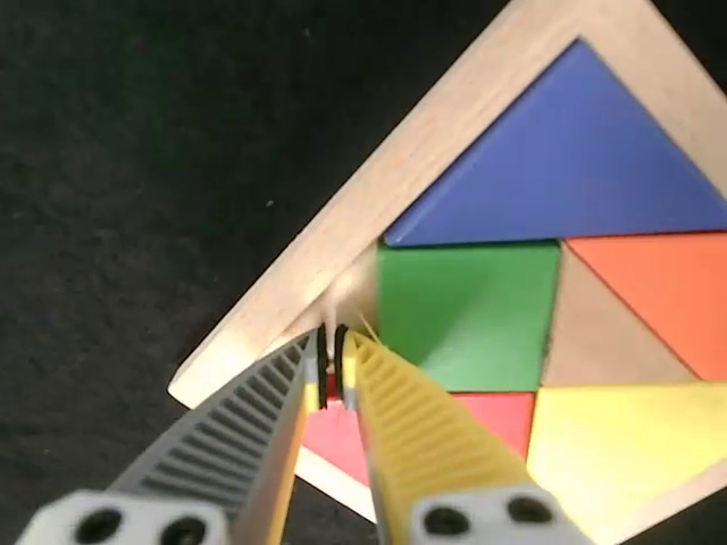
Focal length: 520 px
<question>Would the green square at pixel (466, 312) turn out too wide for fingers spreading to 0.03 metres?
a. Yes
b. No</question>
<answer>a</answer>
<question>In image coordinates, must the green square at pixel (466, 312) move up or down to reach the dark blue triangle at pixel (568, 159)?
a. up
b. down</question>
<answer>a</answer>
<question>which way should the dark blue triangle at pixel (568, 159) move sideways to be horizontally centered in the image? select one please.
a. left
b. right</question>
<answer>a</answer>
